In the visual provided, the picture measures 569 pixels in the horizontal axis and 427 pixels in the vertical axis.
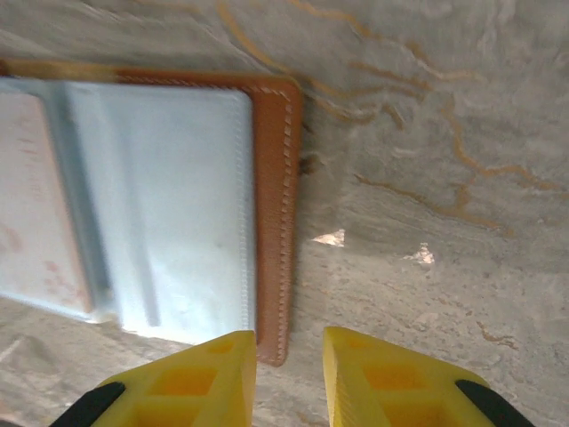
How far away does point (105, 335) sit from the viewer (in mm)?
165

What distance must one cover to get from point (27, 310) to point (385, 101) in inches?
7.56

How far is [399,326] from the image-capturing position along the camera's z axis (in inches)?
4.84

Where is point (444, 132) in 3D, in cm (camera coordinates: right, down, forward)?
(4.3, -2.2, 9.4)

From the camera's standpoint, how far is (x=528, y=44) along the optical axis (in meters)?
0.082

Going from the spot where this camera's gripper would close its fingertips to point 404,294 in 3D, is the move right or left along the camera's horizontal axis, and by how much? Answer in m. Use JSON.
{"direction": "right", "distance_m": 0.039}

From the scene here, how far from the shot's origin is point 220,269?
11.6cm

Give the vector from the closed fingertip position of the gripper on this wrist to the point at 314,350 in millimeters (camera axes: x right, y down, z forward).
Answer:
(10, 19, 44)

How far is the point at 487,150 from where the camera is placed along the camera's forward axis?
9.3 cm

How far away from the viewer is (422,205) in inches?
4.09

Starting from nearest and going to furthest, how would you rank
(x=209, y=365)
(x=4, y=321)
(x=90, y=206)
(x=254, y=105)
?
(x=209, y=365) → (x=254, y=105) → (x=90, y=206) → (x=4, y=321)

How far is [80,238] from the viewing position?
0.127 metres

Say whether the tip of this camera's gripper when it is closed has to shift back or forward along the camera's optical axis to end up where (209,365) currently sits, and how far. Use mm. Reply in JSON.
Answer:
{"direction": "back", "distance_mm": 22}

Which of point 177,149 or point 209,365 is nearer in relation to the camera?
point 209,365

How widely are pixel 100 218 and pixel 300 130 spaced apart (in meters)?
0.077

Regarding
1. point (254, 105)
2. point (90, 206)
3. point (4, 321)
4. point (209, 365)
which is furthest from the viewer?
point (4, 321)

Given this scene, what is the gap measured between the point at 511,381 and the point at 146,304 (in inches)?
5.31

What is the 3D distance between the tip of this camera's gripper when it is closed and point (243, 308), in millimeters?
33

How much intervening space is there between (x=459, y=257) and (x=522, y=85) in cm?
5.1

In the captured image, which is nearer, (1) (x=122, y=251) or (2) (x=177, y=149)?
(2) (x=177, y=149)

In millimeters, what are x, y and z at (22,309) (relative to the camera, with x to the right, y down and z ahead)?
(-132, 48, 173)

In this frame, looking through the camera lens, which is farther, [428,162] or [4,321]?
[4,321]

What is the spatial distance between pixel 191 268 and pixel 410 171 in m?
0.077

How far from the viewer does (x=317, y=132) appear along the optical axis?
0.103 m

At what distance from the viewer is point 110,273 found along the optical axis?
0.130m

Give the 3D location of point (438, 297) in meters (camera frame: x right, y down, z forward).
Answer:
(0.051, 0.028, 0.115)

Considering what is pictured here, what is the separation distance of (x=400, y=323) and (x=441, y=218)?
0.042m
